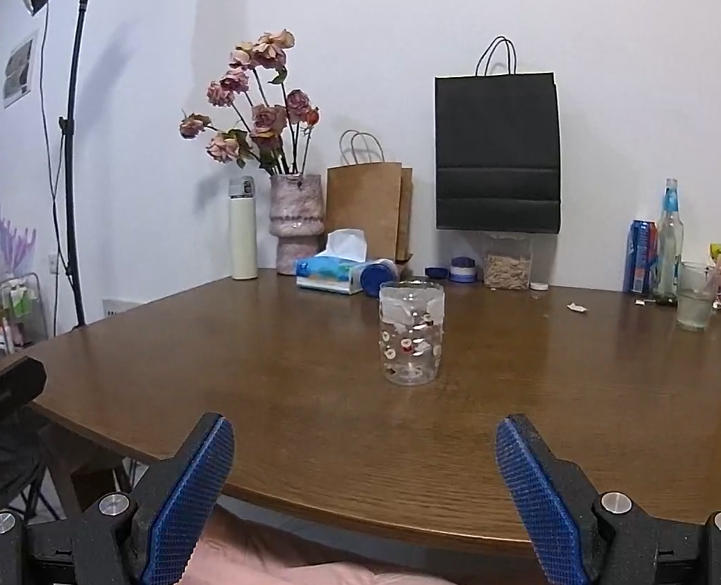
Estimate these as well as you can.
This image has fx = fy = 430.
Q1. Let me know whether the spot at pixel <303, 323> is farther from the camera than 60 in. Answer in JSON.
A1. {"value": false}

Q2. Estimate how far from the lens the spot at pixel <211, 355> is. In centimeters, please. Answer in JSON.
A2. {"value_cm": 49.8}

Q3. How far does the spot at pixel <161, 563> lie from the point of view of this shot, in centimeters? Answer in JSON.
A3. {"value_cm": 6.2}

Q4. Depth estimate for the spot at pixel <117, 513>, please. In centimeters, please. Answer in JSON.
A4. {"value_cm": 6.7}

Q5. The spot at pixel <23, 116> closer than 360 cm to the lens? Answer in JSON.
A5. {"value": true}

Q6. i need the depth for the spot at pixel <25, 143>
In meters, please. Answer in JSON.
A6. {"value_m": 1.472}

